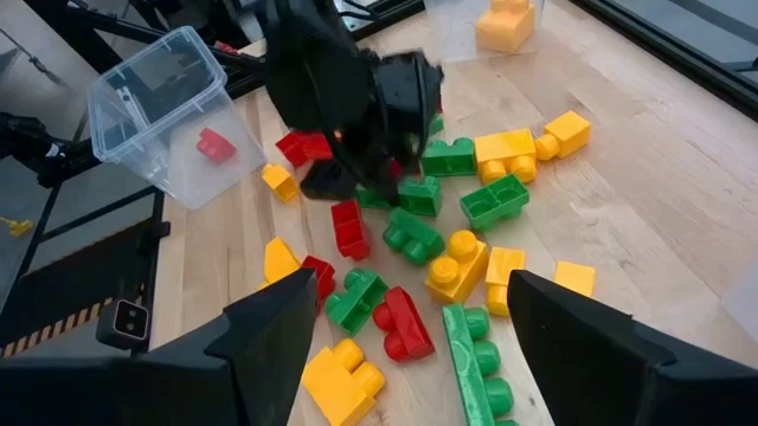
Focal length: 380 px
**Question:** If one sentence says the green block located at (x=495, y=201) is not left of centre and another says the green block located at (x=495, y=201) is not right of centre, which sentence is wrong, the first or the second?
**Answer:** The second.

**Question:** Suppose the arm on whichever side of the frame is closer handles the green block located at (x=495, y=201). Is that the right-side arm?
**Answer:** Yes.

**Question:** Trimming the picture strip by strip from its bottom, does the small yellow block located at (x=575, y=276) survive longer than the green block located at (x=495, y=201)?
**Answer:** No.

